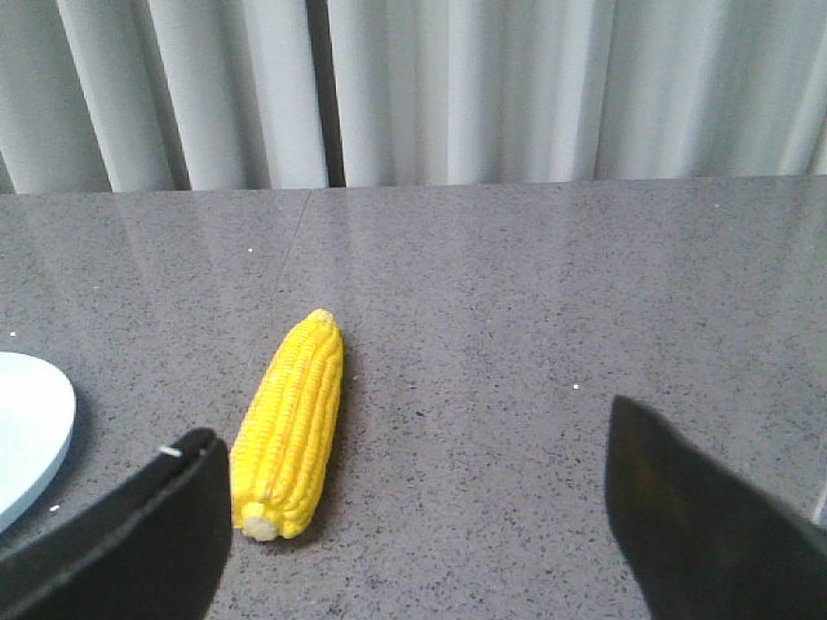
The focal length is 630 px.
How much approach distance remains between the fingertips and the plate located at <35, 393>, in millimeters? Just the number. 272
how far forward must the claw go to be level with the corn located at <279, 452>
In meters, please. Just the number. 0.177
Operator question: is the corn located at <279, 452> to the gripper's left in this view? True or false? true
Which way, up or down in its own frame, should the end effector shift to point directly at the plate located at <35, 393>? down
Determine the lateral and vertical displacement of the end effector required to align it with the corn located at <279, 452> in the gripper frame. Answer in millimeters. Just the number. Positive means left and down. +70, +118
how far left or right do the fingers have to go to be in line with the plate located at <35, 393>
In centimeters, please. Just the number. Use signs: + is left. +25.0
